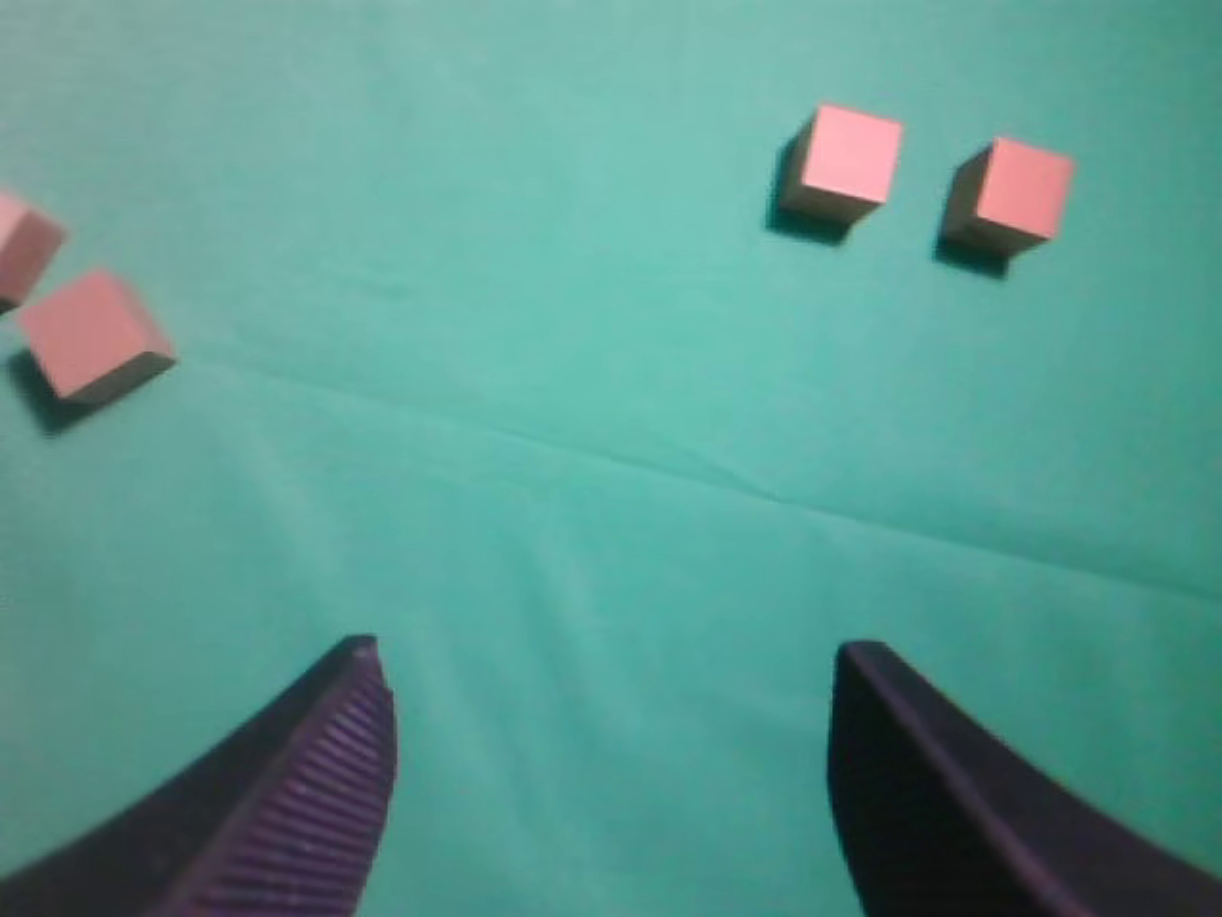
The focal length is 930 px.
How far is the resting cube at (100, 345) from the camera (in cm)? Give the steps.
Actual size ~ 3.8 cm
Opposite edges: (67, 285), (125, 392)
Apparent size = sqrt((125 - 67)**2 + (392 - 285)**2) = 122 px
Distance = focal length * actual size / apparent size = 930 * 3.8 / 122 = 29.0 cm
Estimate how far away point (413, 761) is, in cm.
33.0
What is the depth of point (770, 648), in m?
0.34
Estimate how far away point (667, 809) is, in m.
0.34
